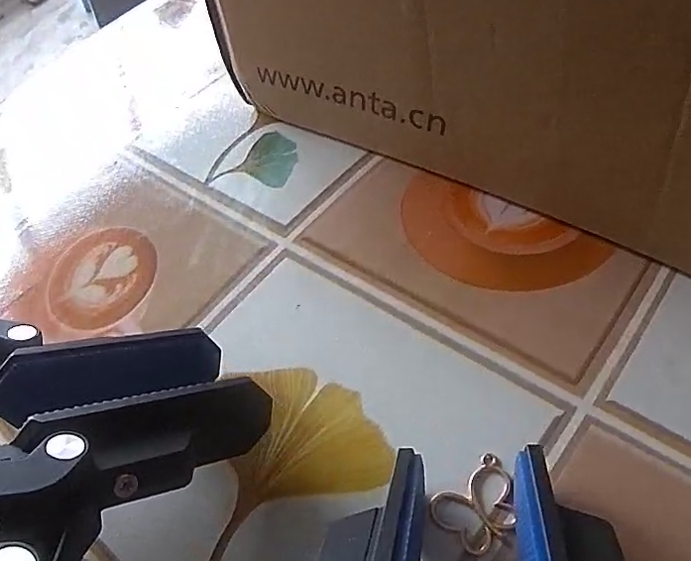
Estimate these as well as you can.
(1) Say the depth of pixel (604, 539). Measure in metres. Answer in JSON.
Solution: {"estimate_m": 0.09}
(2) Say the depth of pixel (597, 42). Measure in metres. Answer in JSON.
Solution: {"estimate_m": 0.12}
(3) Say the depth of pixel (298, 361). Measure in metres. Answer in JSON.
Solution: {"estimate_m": 0.16}
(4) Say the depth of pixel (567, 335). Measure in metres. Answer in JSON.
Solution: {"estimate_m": 0.14}
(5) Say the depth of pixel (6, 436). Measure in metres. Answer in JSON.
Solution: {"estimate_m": 0.16}
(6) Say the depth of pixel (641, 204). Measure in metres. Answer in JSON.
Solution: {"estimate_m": 0.14}
